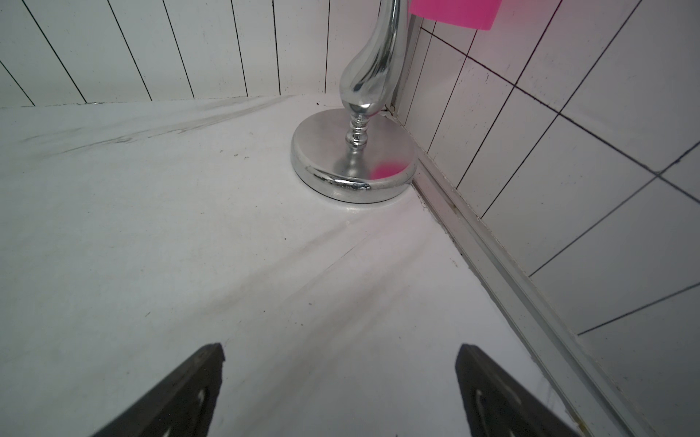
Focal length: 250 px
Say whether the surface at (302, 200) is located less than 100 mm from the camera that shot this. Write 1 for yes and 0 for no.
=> 0
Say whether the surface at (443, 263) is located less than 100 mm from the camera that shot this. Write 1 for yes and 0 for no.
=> 0
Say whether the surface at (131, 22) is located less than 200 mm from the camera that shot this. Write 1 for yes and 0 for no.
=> 0
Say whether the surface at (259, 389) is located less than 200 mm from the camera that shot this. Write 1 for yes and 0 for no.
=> 1
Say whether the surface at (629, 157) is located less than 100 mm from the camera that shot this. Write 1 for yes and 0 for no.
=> 0
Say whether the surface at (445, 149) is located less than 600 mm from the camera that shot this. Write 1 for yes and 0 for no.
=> 1
